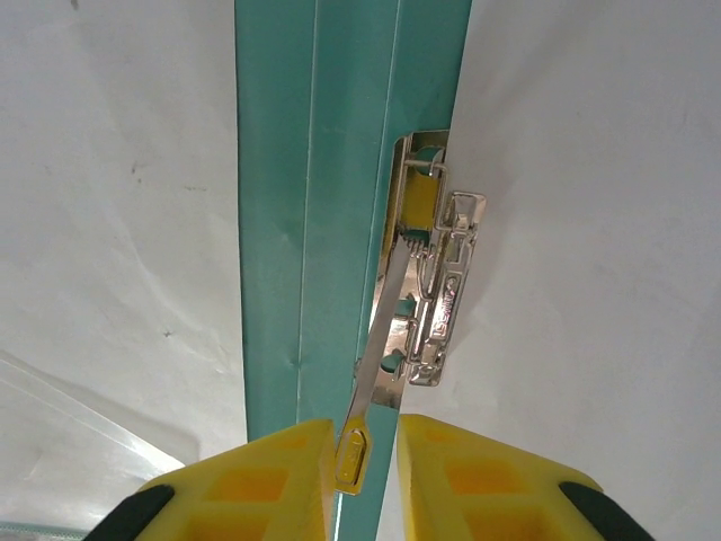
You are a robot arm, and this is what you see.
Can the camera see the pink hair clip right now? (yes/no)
no

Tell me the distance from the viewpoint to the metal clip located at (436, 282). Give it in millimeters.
140 mm

